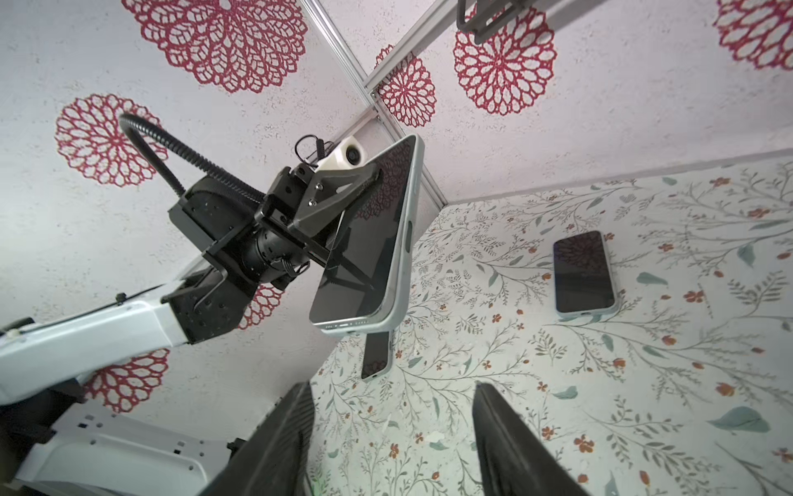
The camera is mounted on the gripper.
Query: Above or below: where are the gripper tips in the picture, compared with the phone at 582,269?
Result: Below.
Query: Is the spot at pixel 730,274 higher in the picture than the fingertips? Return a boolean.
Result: True.
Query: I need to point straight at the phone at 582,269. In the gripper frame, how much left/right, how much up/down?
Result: 28.9 cm to the right and 13.7 cm down.
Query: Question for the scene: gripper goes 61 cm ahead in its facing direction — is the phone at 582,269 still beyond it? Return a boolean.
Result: False
